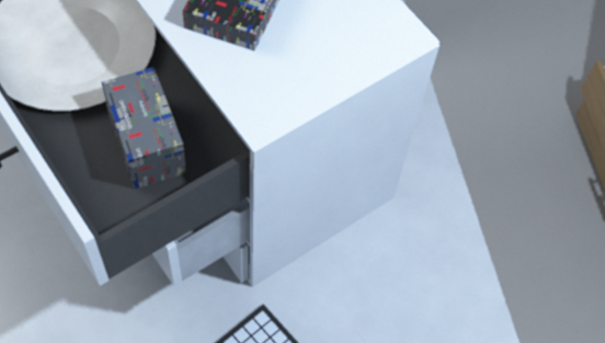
What's the depth to the box seen at (145, 127)? Tell me briefly. -> 3.6 ft or so.
Taking 6.5 ft as the threshold, is the plate seen at (66, 39) beyond it from the camera? -> No.
When you look at this photo, can you tell me which of the two, the spot at (244, 329) or the spot at (561, 236), is positioned farther away from the camera that took it? Tell me briefly. -> It's the spot at (561, 236).
